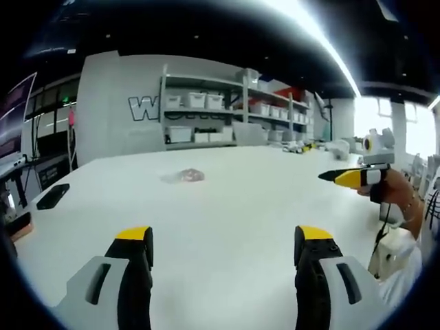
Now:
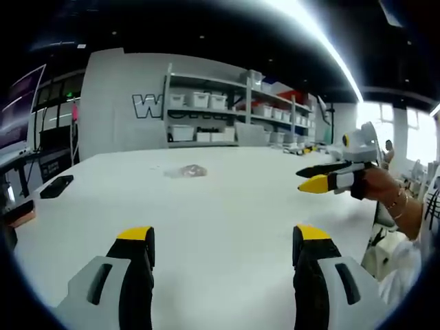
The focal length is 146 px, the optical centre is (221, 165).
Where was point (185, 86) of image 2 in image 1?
[181, 87]
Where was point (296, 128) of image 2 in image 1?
[294, 125]
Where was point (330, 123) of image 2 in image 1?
[328, 119]
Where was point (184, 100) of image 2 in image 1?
[181, 101]
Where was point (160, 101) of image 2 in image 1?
[156, 103]
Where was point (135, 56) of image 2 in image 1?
[130, 59]
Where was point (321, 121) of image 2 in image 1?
[319, 117]
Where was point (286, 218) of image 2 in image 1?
[289, 226]
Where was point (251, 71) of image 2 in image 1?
[248, 70]
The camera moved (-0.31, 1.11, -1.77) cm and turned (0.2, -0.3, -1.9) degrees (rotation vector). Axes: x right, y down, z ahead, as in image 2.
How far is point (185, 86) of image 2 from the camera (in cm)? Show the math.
In image 1: (181, 87)
Lens distortion: too large to triangulate
Depth by eye: about 251.5 cm
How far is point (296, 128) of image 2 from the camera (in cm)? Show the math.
In image 1: (294, 125)
Lens distortion: too large to triangulate
Depth by eye: about 401.0 cm
